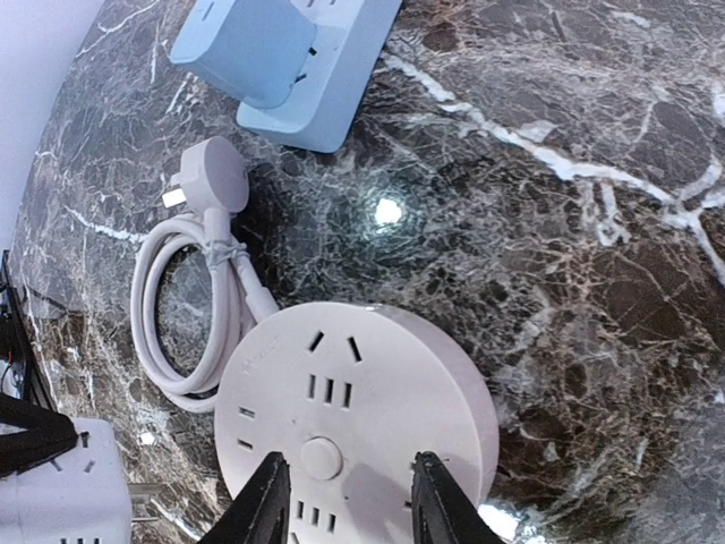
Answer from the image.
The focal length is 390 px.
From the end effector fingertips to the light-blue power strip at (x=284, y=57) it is 0.14 m.
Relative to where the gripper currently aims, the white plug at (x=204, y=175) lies 0.06 m to the left and 0.06 m up.
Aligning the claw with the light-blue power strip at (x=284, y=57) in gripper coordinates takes 0.03 m to the left and 0.10 m up.
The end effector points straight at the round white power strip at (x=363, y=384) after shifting 0.00 m to the right and 0.01 m up.
